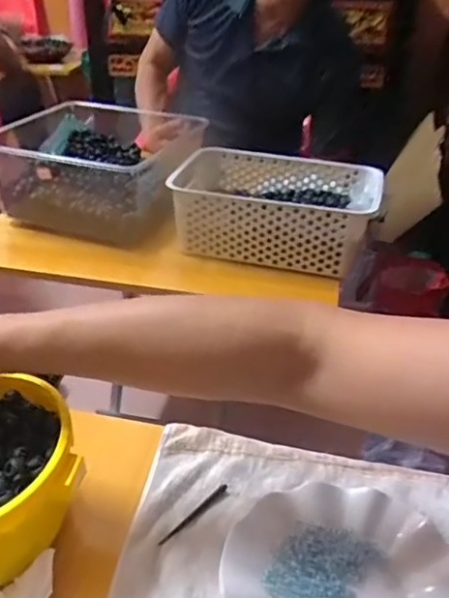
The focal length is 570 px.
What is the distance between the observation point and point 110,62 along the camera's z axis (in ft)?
6.33

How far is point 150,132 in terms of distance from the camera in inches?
50.47

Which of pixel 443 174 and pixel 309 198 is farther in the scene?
pixel 443 174

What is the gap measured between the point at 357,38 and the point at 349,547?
1503 mm

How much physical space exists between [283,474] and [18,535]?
244 mm

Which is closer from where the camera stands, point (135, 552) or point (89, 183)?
point (135, 552)

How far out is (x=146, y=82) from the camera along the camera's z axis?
1455 millimetres

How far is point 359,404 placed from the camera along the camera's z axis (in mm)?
357

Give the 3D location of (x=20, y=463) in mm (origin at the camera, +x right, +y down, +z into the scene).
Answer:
(-149, 120, 401)

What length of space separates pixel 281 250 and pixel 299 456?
1.244 ft

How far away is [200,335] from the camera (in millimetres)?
401

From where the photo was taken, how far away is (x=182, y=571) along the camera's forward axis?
0.44 m

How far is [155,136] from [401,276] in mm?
750

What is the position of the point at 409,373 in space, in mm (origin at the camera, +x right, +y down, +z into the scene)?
(106, 43, 330)

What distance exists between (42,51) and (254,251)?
1933 mm

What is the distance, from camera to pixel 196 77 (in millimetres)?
1346

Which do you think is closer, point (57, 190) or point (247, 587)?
point (247, 587)

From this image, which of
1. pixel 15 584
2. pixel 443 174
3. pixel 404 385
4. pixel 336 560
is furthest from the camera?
pixel 443 174

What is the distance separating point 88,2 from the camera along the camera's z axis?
1831mm

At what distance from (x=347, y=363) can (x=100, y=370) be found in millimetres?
180

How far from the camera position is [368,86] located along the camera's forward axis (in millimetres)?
1789

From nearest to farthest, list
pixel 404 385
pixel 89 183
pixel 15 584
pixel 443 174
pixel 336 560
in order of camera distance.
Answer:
pixel 404 385 → pixel 15 584 → pixel 336 560 → pixel 89 183 → pixel 443 174

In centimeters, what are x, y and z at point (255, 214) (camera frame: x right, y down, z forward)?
(4.4, -12.0, 83.0)
